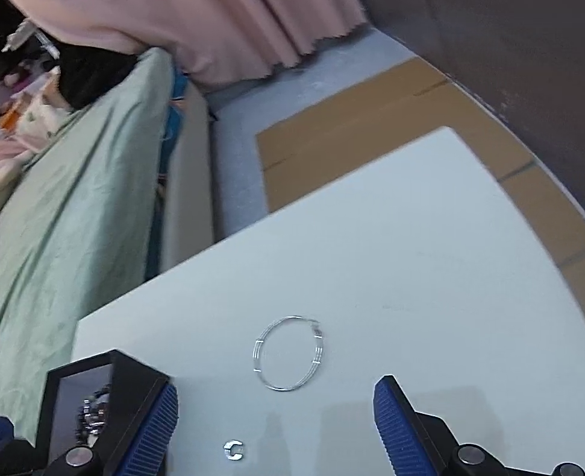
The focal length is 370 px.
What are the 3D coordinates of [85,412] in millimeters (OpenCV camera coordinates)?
(-172, 140, 247)

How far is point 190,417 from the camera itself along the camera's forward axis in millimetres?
240

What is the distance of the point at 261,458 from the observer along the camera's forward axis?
19.7cm

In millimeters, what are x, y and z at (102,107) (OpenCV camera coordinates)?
(-636, -467, 1096)

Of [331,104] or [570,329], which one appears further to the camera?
[331,104]

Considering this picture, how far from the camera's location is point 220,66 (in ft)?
4.998

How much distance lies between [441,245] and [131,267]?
1.627ft

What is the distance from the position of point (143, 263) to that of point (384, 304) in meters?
0.495

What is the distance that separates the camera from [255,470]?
19.4 cm

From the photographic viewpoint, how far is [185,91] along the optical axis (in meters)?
1.319

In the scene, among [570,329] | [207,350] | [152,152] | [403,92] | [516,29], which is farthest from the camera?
[403,92]

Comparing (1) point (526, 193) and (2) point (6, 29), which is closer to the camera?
(1) point (526, 193)

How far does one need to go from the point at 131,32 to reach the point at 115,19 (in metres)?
0.090

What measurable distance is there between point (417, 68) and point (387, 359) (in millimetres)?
1230

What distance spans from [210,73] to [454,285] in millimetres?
1618

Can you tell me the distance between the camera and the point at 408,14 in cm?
103.0

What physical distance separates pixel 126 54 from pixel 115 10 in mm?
209

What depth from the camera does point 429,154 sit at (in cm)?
27.4

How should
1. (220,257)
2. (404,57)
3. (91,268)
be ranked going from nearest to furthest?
(220,257) → (91,268) → (404,57)

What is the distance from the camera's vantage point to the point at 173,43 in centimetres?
136.9

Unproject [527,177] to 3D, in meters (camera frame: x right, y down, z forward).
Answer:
(0.533, -0.156, 0.716)

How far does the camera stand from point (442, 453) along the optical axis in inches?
2.85

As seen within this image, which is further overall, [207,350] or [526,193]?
[526,193]
